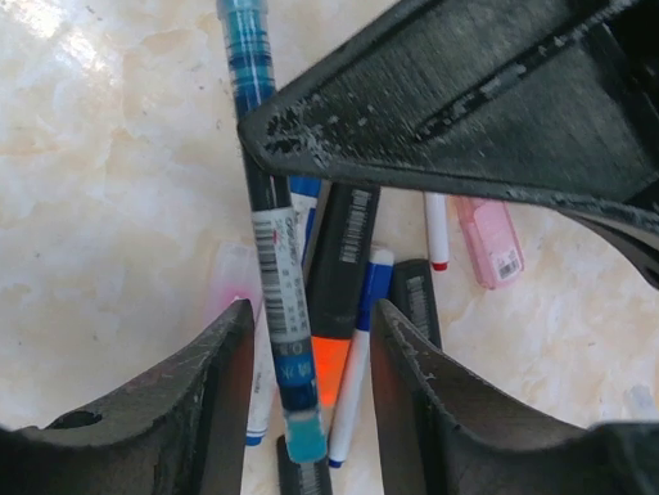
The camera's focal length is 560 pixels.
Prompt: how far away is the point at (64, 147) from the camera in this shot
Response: Roughly 204 mm.

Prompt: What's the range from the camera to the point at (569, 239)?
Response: Roughly 329 mm.

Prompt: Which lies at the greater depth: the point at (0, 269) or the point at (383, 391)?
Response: The point at (0, 269).

